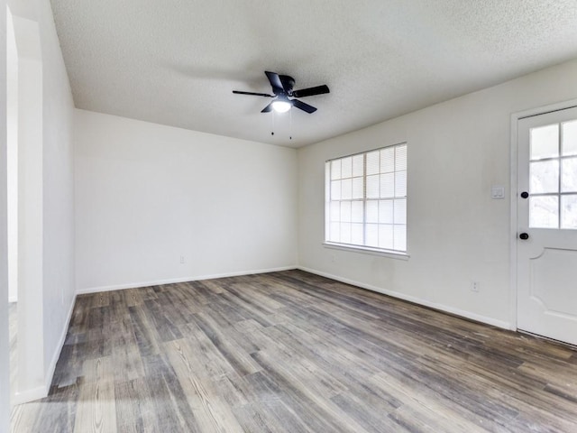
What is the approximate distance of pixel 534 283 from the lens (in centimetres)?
275

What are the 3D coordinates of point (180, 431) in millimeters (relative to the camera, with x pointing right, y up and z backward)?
(-589, -1175, -1515)

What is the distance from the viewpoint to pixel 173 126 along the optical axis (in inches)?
182

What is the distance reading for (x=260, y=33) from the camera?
2236 mm

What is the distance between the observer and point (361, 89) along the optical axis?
3176 mm

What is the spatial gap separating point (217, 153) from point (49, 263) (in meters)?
3.46

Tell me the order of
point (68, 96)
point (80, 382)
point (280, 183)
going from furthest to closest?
point (280, 183), point (68, 96), point (80, 382)

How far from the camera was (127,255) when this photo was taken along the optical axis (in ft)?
14.1

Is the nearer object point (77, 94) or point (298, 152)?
point (77, 94)

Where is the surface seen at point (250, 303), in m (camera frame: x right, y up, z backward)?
(-0.51, -1.15, -3.66)

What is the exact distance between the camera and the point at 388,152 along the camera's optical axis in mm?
4211

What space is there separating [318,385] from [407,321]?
1596 millimetres

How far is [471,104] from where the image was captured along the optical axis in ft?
10.5

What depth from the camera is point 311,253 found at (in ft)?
18.6

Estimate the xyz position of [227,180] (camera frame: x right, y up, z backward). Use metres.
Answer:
(-1.15, 0.67, -5.21)

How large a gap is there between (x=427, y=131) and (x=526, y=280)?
79.8 inches

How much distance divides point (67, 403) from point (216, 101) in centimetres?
325

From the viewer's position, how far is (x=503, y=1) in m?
1.87

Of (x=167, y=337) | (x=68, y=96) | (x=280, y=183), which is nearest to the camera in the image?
(x=167, y=337)

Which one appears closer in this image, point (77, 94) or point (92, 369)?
point (92, 369)

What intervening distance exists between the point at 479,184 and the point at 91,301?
5022mm

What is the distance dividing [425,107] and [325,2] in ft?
7.62

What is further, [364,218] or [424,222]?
[364,218]
